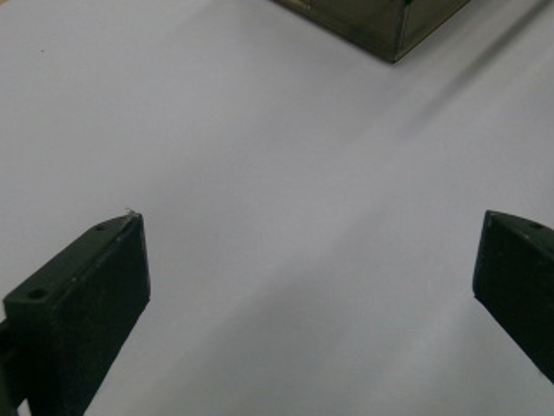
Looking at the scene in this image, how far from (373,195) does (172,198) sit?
0.300ft

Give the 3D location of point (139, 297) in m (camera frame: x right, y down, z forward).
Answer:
(-0.033, 0.021, 0.089)

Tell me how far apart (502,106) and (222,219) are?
14.3 centimetres

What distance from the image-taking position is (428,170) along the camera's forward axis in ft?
0.549

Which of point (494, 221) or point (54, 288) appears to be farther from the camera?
point (494, 221)

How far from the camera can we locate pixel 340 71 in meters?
0.202

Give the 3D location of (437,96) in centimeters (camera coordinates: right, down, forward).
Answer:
(8.0, -5.6, 18.7)

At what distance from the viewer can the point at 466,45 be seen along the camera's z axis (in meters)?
0.202

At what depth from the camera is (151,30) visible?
9.42 inches

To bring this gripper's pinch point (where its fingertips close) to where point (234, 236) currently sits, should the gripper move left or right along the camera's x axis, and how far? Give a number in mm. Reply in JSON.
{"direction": "left", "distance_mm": 26}

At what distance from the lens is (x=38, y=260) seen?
0.167 m

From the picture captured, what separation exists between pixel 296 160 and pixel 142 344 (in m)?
0.103

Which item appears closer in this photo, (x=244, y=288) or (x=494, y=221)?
(x=494, y=221)

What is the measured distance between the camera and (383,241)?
0.504ft

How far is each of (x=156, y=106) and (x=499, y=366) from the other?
0.642 ft

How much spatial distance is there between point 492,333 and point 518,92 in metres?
0.119

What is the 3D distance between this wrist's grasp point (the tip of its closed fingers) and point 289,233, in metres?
0.047

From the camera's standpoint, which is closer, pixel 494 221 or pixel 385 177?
pixel 494 221

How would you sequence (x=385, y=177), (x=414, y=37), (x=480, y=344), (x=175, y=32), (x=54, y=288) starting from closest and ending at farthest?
(x=54, y=288) → (x=480, y=344) → (x=385, y=177) → (x=414, y=37) → (x=175, y=32)

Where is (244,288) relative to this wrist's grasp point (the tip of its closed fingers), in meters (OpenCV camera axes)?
(-0.021, 0.025, 0.037)

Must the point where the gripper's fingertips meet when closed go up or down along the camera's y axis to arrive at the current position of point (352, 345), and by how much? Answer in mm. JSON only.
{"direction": "down", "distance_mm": 42}

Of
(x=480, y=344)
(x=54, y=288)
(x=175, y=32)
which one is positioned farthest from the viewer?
(x=175, y=32)

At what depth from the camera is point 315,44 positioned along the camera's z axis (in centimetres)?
21.5

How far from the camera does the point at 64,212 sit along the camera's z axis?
17.8 cm

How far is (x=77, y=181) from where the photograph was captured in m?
0.187

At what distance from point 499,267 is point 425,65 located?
0.472 ft

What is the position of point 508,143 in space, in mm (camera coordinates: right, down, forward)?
(104, -29, 169)
